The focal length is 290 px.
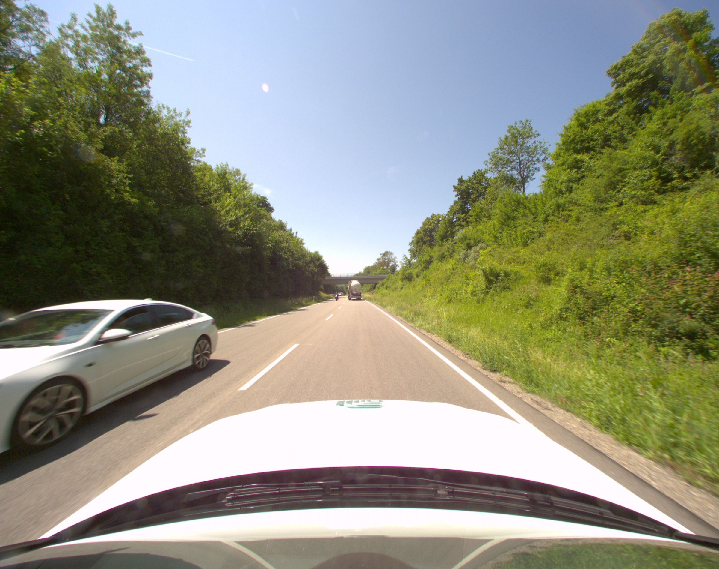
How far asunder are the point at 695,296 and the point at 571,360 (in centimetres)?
319

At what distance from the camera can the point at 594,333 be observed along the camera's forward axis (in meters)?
8.45

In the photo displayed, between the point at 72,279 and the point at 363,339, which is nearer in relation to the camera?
the point at 363,339

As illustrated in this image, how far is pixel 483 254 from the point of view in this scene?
27451 millimetres

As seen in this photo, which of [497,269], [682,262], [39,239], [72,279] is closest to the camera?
[682,262]

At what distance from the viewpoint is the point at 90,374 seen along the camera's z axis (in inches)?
141

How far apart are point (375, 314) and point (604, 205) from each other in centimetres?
1523

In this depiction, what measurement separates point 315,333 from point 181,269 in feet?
36.0

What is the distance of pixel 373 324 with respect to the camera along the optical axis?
13462 mm

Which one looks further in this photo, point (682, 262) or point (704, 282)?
point (682, 262)

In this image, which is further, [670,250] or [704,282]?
[670,250]

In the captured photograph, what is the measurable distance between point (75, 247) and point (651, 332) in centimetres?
1822

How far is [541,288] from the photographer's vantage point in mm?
14307

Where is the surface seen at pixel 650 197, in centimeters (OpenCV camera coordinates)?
(1397, -412, 1420)

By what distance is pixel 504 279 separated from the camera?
57.7ft

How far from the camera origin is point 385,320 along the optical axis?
15.5 meters

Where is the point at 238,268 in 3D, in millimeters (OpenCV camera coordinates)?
(-10172, -1261, 24170)

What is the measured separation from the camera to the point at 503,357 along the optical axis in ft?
19.6

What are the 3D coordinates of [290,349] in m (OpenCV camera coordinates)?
(-1.85, 1.73, 7.77)

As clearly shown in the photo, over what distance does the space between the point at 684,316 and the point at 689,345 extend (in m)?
0.81

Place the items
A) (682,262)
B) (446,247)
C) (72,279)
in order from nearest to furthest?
(682,262) < (72,279) < (446,247)

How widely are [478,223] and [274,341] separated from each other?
128ft

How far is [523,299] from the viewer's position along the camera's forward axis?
1333cm
